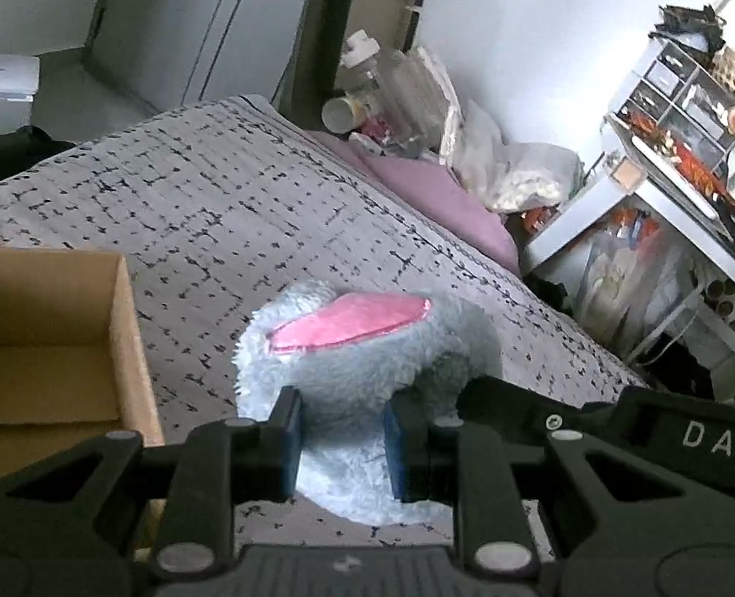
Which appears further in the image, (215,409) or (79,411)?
(215,409)

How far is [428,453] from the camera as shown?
4.00 inches

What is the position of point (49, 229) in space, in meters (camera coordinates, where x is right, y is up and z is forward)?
(-0.277, 0.058, 0.412)

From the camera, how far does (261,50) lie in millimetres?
1227

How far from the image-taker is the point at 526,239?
92.0 cm

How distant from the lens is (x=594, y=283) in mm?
999

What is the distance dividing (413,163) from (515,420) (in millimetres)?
706

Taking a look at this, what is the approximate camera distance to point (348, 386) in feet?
0.453

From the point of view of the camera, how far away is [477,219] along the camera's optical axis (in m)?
0.780

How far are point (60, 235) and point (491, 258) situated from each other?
1.859ft

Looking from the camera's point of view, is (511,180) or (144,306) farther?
(511,180)

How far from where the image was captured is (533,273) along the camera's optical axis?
1.196 meters

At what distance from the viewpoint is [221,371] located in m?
0.413

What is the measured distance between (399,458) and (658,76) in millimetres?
955

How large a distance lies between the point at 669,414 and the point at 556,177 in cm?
80.2

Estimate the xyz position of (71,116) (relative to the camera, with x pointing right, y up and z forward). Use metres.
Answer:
(-0.805, 0.489, 1.259)

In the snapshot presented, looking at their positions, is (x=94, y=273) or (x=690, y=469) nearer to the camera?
(x=690, y=469)

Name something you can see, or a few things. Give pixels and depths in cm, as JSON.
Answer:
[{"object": "pink pillow", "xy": [439, 200], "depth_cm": 77.4}, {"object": "grey patterned cover", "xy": [220, 207], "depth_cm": 54.2}, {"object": "grey plush toy", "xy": [373, 360], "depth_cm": 14.2}]
